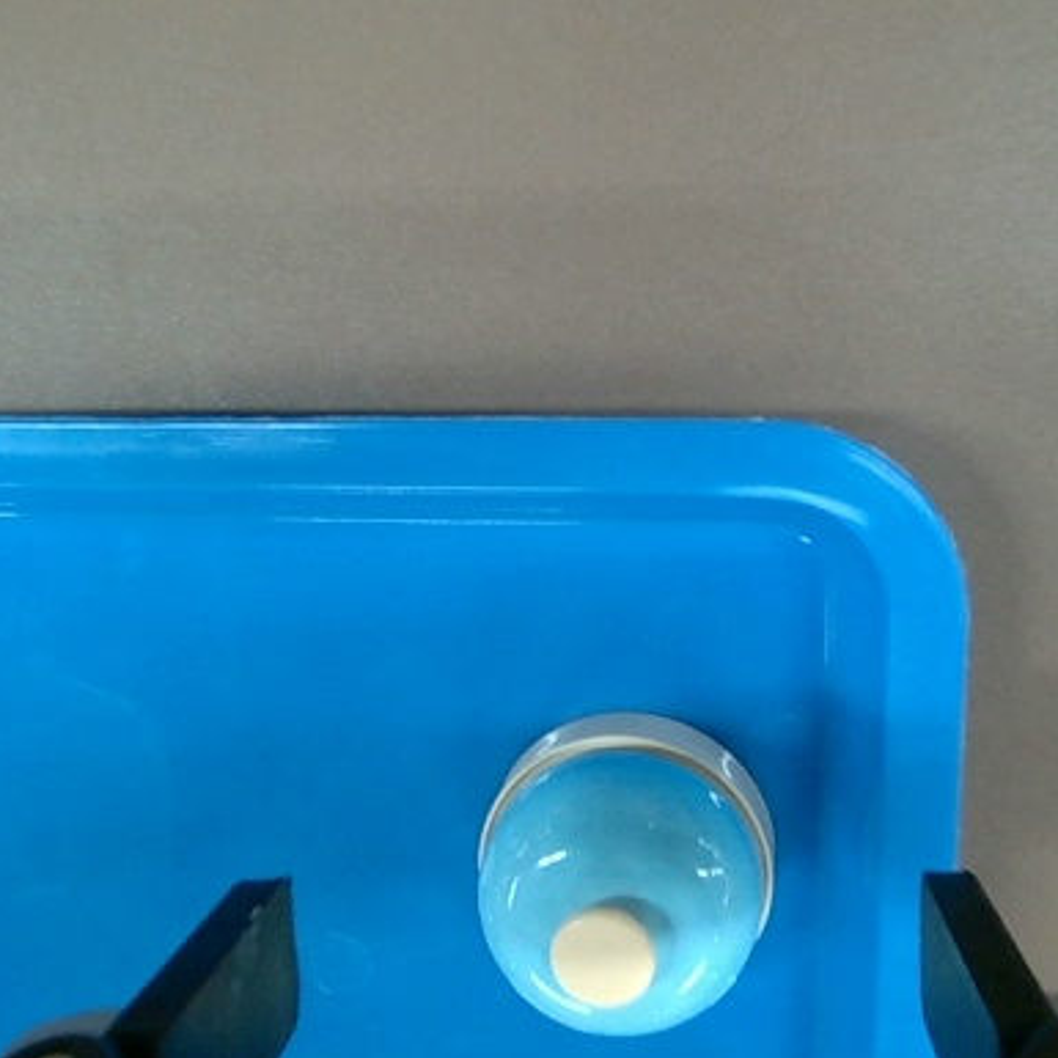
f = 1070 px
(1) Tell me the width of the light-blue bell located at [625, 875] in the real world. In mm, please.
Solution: 59mm.
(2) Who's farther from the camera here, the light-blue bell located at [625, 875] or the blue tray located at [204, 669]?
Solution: The blue tray.
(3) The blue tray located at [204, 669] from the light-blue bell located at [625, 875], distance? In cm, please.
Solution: 11.1cm.
